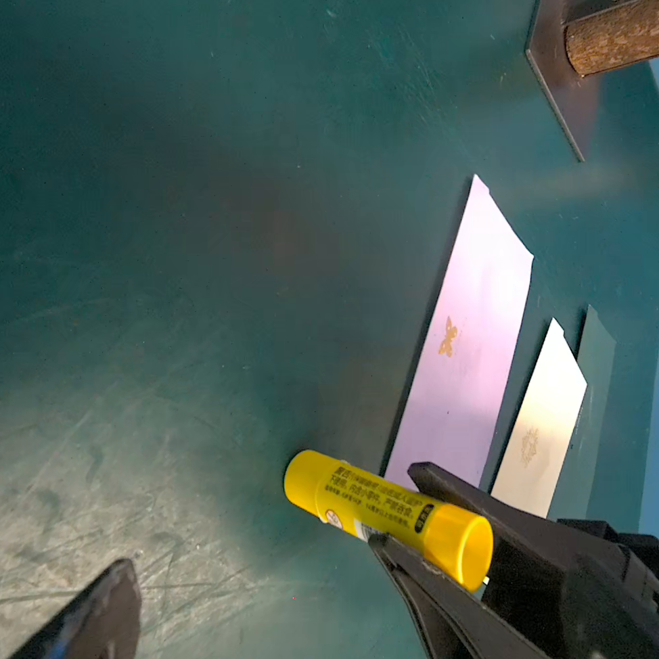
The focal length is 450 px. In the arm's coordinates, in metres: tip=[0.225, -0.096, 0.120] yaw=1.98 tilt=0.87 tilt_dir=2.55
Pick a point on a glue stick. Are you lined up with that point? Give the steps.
Glue stick: pixel (379, 508)
Where the gripper would land if lowered straight down: (151, 430)
Offset right in the image ≈ 0.068 m
Offset up in the image ≈ -0.034 m
Image right, in the arm's axes = (cos(yaw), sin(yaw)) = (cos(1.98), sin(1.98)) = (-0.398, 0.917)
Image up, in the arm's axes = (-sin(yaw), cos(yaw)) = (-0.917, -0.398)
Move = offset right × image right + offset up × image up = 0.068 × (-0.398, 0.917) + (-0.034) × (-0.917, -0.398) = (0.004, 0.076) m
Target = tip + move = (0.225, -0.096) + (0.004, 0.076) = (0.229, -0.020) m
Length of the move = √(0.004² + 0.076²) = 0.076 m
Lined up (within 0.02 m)? 0.076 ≥ 0.02, so no
